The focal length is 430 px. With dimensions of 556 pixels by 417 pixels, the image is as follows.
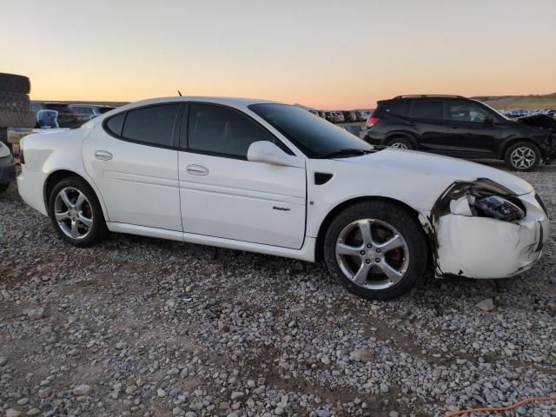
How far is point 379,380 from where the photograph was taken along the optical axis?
8.04ft

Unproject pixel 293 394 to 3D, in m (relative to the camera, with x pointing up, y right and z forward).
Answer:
(-1.02, 0.08, 2.34)

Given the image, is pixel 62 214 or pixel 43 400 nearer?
pixel 43 400

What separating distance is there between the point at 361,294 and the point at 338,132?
1687mm

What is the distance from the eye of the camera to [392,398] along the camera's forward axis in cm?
231

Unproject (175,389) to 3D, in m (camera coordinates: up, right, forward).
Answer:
(-1.01, -0.57, 2.38)

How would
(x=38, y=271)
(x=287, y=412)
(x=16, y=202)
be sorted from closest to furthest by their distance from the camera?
(x=287, y=412), (x=38, y=271), (x=16, y=202)

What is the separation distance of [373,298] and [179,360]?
151cm

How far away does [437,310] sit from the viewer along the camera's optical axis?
3.22 metres

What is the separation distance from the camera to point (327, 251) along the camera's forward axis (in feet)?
11.1

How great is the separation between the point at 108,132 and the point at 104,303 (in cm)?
174

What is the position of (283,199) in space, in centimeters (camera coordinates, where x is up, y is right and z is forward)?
(7, 4, 340)

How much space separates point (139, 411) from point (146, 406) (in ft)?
0.15

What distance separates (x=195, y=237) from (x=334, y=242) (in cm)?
130

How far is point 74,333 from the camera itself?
2.96 metres

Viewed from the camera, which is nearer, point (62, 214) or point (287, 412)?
point (287, 412)

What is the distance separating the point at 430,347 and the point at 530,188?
1.75 meters

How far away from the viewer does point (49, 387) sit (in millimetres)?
2406

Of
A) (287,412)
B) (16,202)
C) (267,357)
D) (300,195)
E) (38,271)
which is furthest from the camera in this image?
(16,202)

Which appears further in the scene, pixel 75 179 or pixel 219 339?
pixel 75 179

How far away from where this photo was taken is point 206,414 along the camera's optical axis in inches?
86.1

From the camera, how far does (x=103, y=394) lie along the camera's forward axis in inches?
92.3

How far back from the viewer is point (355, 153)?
12.3ft
